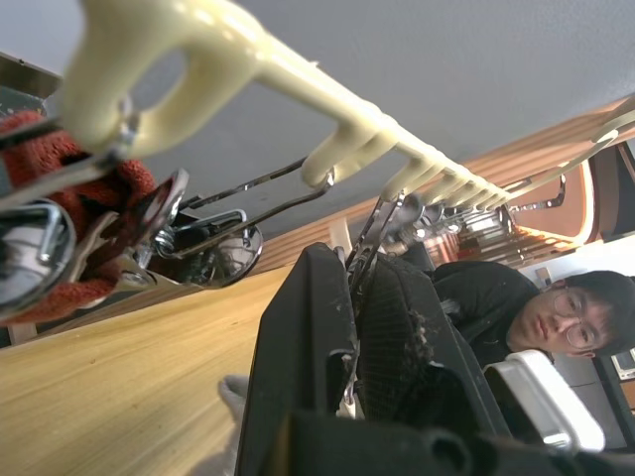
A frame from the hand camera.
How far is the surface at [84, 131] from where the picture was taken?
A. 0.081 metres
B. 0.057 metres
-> A.
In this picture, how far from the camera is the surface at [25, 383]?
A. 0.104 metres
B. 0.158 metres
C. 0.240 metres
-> C.
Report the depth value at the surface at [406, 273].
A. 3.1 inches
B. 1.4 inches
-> A.
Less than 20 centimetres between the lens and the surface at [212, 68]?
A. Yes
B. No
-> A.
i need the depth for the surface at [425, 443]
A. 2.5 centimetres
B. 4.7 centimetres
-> B.
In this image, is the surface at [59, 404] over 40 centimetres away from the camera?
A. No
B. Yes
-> A.
